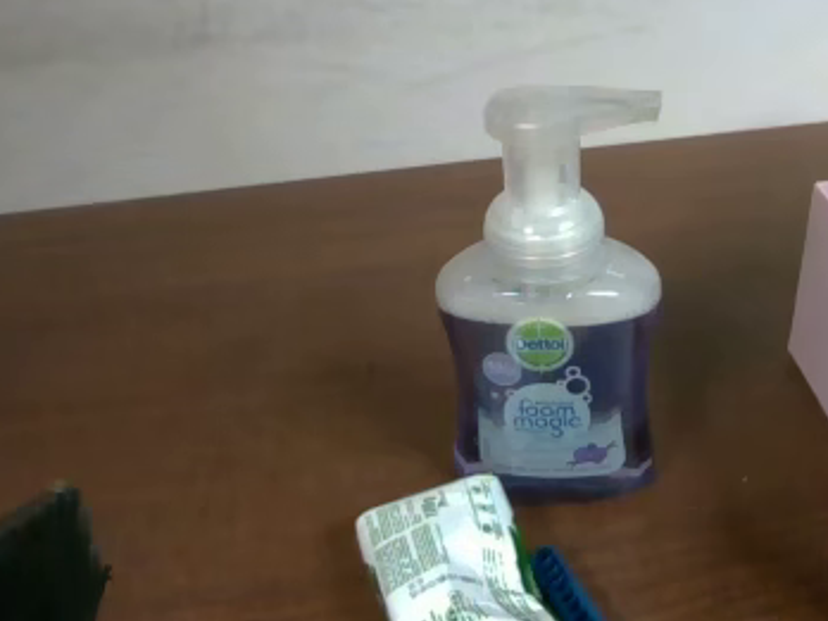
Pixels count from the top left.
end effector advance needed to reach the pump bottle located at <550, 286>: 16.1cm
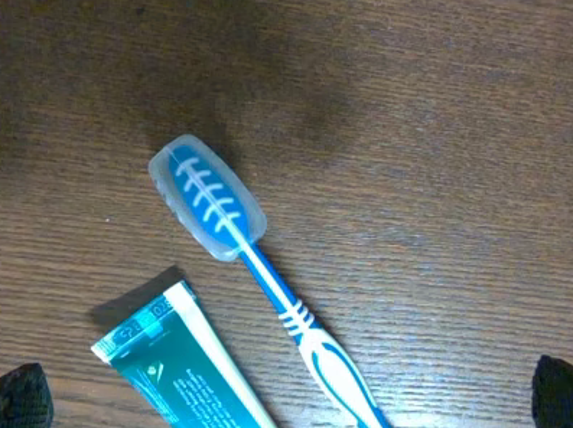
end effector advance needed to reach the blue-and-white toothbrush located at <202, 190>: 4.8cm
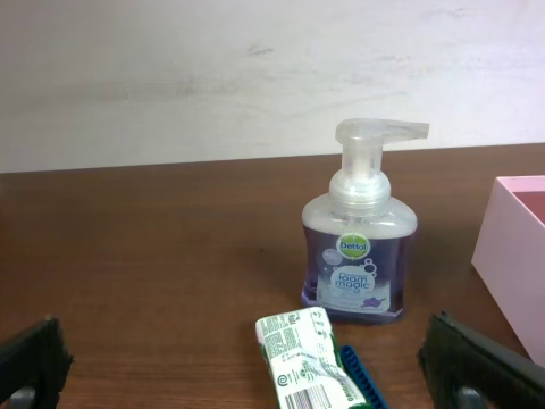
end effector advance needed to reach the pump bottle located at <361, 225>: 15.3cm
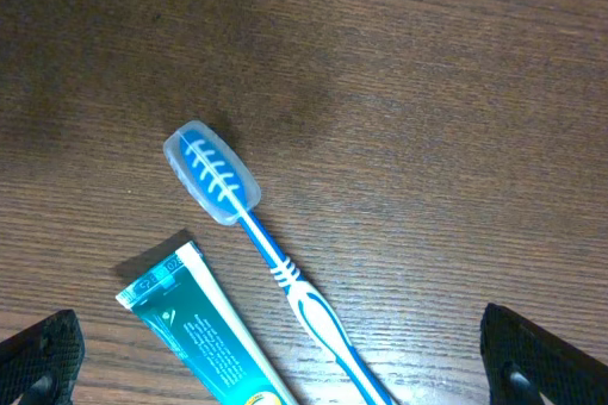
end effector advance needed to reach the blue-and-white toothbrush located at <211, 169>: 4.7cm
